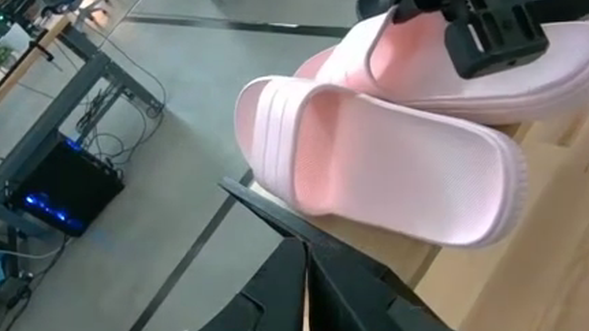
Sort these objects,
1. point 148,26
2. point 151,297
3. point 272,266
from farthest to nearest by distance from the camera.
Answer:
point 148,26
point 151,297
point 272,266

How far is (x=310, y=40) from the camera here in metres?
2.522

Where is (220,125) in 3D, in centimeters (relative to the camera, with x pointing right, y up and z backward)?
(-42.3, 22.8, -251.9)

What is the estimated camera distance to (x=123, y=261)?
226.7 centimetres

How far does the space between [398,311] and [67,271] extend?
287.5 cm

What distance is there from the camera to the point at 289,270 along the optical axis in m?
0.085

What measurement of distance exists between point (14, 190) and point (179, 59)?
159.1 centimetres

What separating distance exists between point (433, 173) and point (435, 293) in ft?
0.623

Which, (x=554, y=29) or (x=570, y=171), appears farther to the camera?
(x=570, y=171)

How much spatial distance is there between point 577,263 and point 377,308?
0.397 meters

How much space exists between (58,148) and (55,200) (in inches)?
11.49

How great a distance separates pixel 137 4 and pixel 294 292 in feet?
16.162

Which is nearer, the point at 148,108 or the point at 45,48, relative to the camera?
the point at 45,48

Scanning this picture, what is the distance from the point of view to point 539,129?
0.480 metres

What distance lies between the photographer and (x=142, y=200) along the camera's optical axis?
250.7cm

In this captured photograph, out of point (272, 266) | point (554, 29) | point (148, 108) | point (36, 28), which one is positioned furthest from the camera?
point (148, 108)

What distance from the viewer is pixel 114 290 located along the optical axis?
7.125 feet

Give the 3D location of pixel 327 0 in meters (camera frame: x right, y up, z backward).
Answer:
(0.190, 0.972, -2.674)

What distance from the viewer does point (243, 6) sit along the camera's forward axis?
3272 mm

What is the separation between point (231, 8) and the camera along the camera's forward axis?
11.034 feet

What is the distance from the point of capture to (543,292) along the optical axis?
0.389m

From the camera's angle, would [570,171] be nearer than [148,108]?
Yes

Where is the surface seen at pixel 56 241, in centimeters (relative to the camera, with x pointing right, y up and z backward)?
(-150.1, -47.8, -268.8)
